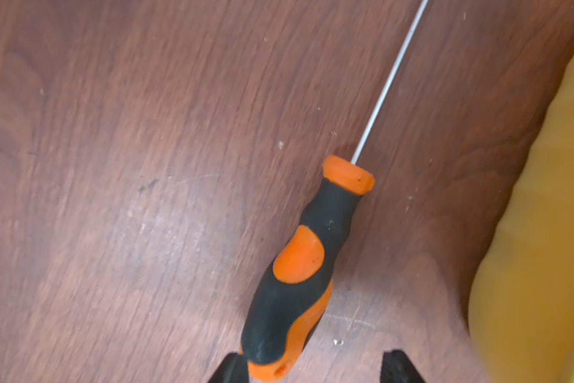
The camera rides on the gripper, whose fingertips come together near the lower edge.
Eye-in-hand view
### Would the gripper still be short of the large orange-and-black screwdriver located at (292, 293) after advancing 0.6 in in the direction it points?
yes

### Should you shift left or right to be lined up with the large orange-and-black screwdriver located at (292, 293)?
left

